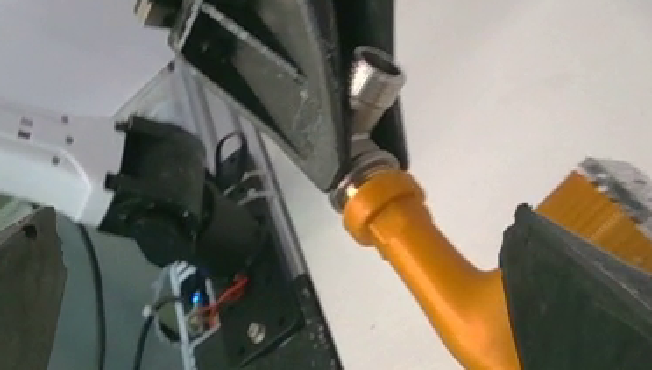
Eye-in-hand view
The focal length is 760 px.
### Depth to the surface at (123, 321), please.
686 mm

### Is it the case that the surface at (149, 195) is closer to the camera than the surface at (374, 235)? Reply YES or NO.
NO

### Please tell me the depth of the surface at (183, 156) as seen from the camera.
538 mm

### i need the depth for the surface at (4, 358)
115 mm

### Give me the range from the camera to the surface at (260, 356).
562 mm

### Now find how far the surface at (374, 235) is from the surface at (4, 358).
134 mm

